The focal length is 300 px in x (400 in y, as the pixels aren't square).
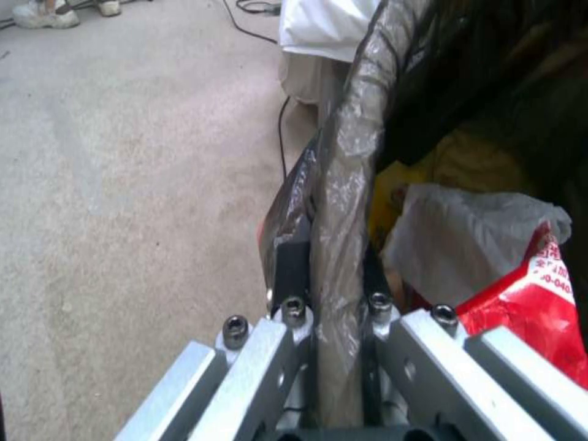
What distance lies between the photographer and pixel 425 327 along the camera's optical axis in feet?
0.29

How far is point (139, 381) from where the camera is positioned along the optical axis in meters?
0.42

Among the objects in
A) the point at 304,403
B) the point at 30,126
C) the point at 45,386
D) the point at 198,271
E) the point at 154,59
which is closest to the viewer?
the point at 304,403

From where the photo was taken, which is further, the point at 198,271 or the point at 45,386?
the point at 198,271

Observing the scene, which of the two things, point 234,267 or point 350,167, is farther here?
point 234,267

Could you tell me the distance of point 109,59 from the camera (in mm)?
1028

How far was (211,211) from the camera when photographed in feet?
2.05

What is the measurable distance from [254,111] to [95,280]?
1.746ft

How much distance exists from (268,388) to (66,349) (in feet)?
1.62

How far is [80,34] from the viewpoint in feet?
3.77

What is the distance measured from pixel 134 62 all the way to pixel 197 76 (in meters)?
0.24

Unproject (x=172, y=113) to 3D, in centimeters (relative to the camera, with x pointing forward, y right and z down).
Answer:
(84.3, -34.3, -22.7)

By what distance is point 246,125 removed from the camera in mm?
826

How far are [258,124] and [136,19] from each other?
34.02 inches

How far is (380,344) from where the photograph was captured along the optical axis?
0.10 meters

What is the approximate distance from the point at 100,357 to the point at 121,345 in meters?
0.03

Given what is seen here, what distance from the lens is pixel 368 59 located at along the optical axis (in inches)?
5.03

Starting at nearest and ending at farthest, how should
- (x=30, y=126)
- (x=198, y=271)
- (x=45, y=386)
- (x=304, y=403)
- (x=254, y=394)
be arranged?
(x=254, y=394) < (x=304, y=403) < (x=45, y=386) < (x=198, y=271) < (x=30, y=126)

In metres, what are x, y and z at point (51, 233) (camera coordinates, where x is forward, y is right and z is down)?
(0.557, -0.458, 0.018)

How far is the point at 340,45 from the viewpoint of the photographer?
56.4 centimetres

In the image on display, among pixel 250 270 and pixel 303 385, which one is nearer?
pixel 303 385

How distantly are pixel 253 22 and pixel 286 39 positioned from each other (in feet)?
2.62

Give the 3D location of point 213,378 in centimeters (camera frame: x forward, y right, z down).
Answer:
(8.4, -2.3, 3.3)
